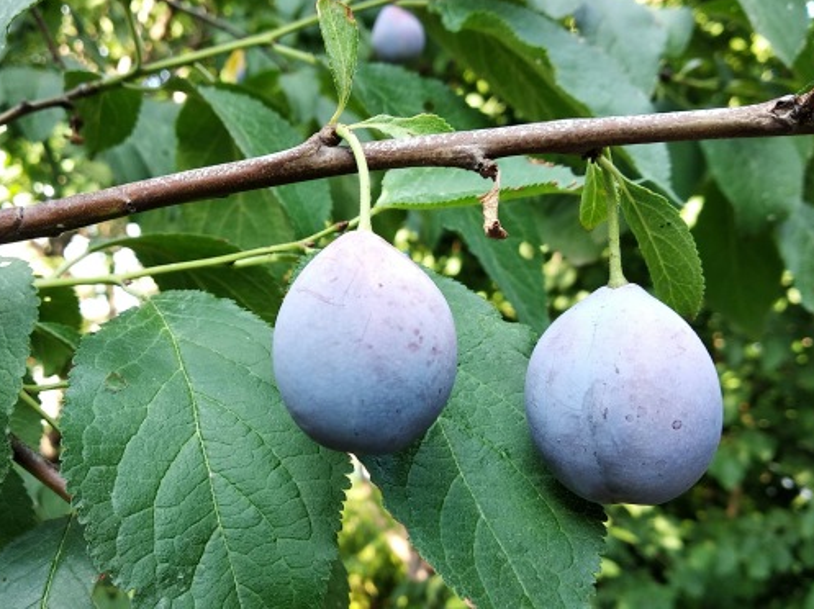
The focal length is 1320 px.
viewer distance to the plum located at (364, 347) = 21.1 centimeters
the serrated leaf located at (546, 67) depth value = 34.1 centimeters
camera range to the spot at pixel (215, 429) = 23.6 centimeters
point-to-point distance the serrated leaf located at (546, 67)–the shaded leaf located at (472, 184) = 8.5 centimeters
